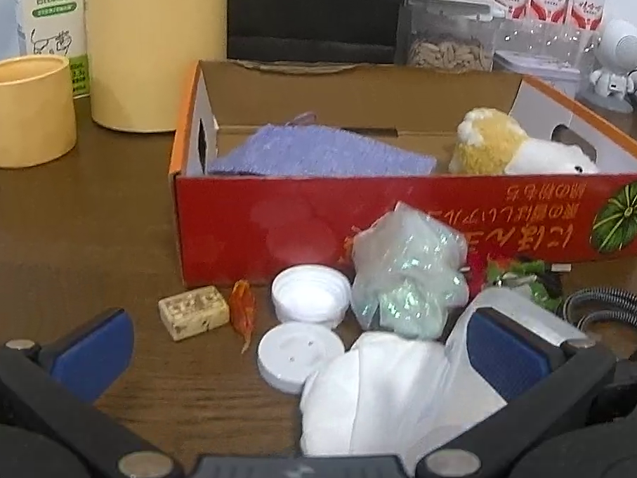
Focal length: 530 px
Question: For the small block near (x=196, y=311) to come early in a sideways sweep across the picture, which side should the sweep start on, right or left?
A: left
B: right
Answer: A

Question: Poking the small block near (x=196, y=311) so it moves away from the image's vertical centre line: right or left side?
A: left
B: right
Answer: B

